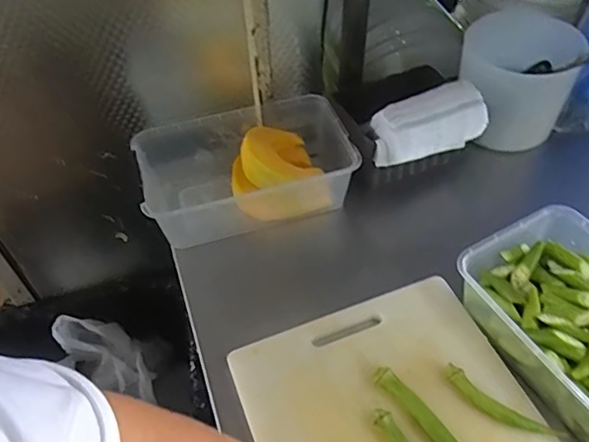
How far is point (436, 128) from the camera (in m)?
0.618
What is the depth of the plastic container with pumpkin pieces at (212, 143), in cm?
66.2
